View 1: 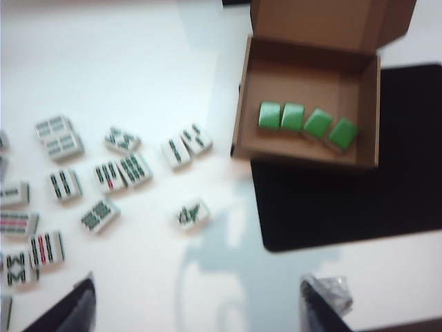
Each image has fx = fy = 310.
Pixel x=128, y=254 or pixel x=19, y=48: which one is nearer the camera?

pixel x=128, y=254

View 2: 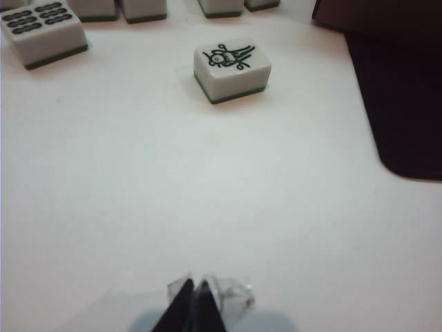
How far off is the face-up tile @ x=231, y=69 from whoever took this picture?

about 19.8 centimetres

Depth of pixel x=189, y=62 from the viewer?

about 23.0 centimetres

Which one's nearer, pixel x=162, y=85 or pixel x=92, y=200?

pixel x=92, y=200

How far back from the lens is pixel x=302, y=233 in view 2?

about 16.8 centimetres

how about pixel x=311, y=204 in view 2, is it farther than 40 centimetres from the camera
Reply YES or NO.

NO

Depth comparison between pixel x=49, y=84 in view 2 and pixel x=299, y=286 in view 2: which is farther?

pixel x=49, y=84 in view 2

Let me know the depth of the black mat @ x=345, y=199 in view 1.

about 47.7 centimetres

